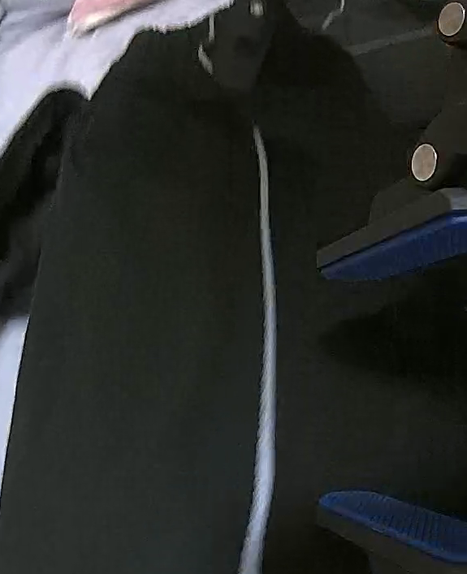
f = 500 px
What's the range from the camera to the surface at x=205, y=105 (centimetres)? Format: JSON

{"answer_cm": 20.8}

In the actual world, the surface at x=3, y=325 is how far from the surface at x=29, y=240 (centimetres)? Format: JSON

{"answer_cm": 8.0}

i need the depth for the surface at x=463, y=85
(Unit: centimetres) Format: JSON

{"answer_cm": 7.9}

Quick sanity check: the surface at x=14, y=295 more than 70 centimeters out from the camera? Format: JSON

{"answer": false}

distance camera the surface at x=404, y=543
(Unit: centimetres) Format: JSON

{"answer_cm": 7.7}

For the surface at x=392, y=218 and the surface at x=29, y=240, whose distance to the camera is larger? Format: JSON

{"answer": "surface at x=29, y=240"}

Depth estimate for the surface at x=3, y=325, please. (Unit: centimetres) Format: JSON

{"answer_cm": 41.1}

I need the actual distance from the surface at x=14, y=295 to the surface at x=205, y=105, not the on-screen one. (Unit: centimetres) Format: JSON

{"answer_cm": 26.5}

